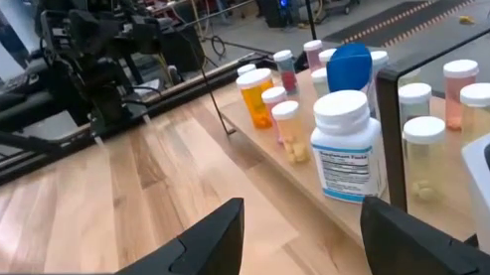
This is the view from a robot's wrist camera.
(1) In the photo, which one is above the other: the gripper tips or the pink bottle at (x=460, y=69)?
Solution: In the photo, the pink bottle at (x=460, y=69) is above the gripper tips.
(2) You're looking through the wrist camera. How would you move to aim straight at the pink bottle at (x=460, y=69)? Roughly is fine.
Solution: You point straight at the pink bottle at (x=460, y=69) after moving 15 cm to the right and 3 cm up.
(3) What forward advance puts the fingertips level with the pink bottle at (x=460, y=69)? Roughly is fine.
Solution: Measured along the approach axis, the fingertips are short of the pink bottle at (x=460, y=69) by 19 cm.
